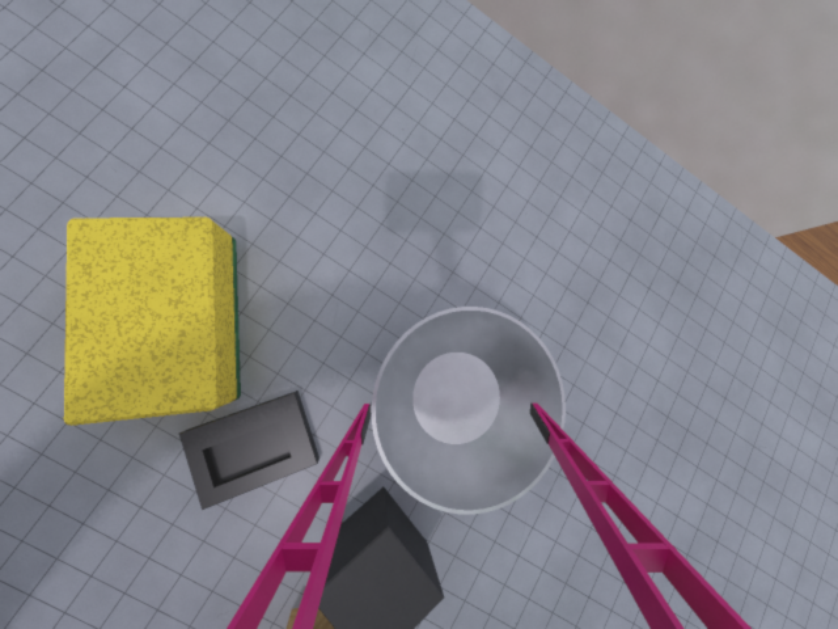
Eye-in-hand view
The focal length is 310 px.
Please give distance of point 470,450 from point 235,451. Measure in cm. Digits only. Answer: 15.3
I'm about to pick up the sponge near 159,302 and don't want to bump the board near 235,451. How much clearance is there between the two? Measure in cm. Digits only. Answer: 0.7
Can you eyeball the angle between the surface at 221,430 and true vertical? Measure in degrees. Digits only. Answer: 90
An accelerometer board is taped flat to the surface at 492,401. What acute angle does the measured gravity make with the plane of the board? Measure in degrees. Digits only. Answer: 88
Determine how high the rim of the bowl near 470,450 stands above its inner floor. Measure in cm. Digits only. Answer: 3.4
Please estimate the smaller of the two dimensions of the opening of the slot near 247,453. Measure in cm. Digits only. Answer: 2.4
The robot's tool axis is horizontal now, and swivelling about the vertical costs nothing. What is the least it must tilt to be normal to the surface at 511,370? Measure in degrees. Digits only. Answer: 44
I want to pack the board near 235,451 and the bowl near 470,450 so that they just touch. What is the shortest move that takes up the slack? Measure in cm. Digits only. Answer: 5.0
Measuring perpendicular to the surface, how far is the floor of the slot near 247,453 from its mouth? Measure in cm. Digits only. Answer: 0.7
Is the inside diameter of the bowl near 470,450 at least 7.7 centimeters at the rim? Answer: yes
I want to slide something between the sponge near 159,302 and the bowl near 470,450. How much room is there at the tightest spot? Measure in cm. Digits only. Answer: 8.4
